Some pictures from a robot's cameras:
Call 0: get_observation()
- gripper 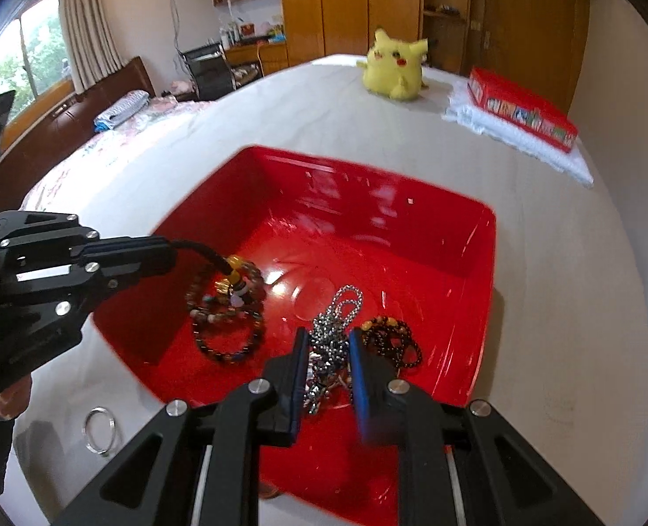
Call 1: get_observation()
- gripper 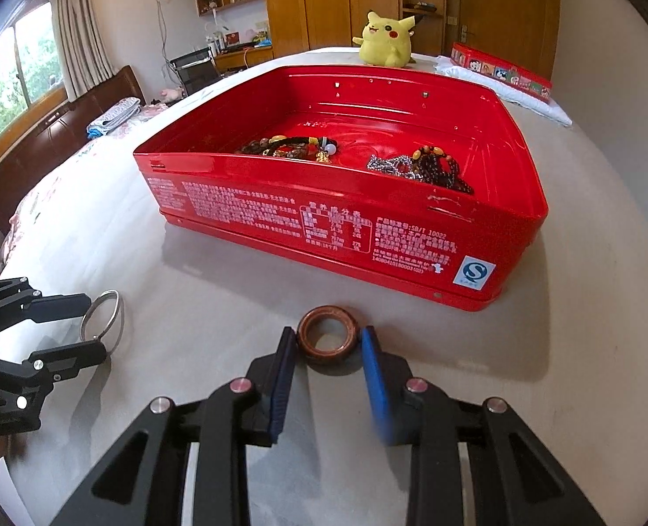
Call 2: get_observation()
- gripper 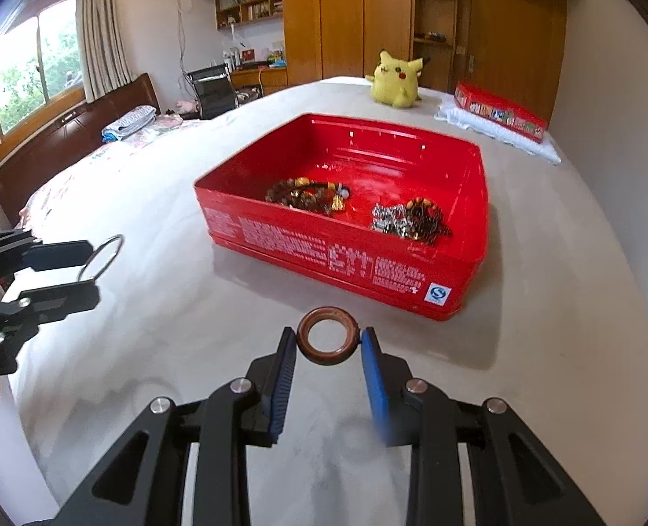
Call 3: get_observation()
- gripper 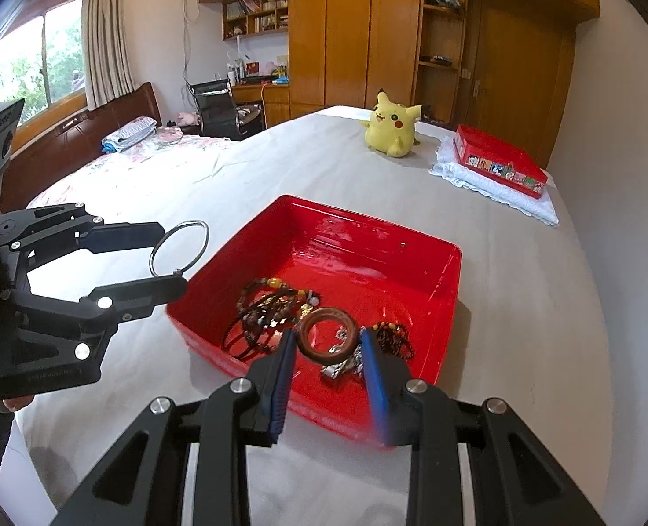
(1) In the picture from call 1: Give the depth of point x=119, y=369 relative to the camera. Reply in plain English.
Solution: Depth: 114 mm.
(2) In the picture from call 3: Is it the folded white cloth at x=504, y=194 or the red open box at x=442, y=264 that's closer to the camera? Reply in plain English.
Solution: The red open box is nearer the lens.
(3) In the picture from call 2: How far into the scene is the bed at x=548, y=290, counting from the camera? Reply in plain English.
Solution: Somewhere near 201 mm.
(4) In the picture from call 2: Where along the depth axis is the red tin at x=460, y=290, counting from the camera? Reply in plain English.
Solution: 164 mm, roughly.
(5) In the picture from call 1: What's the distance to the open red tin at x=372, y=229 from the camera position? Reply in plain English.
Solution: Estimated at 113 mm.
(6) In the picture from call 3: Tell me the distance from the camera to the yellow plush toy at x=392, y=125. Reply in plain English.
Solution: It's about 564 mm away.
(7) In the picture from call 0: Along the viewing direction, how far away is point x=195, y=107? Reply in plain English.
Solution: It's 1484 mm away.
